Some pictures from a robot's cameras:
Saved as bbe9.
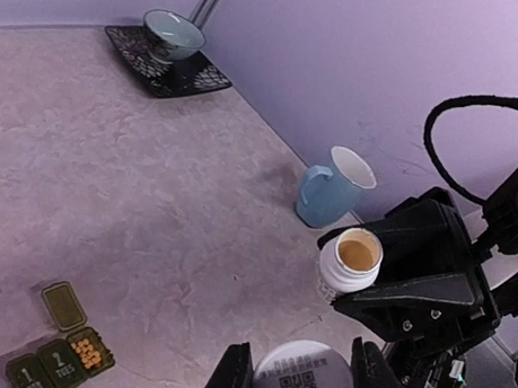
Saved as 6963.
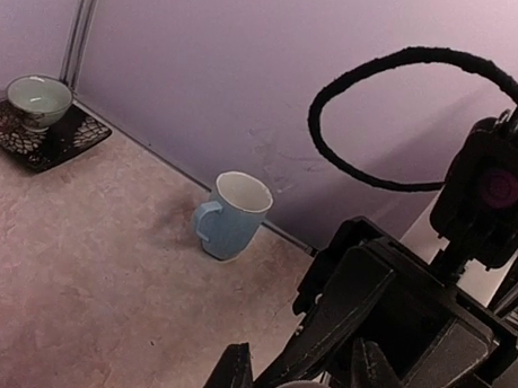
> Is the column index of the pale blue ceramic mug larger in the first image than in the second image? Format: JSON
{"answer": "yes"}
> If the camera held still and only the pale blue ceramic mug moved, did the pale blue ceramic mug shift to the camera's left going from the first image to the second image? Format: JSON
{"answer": "yes"}
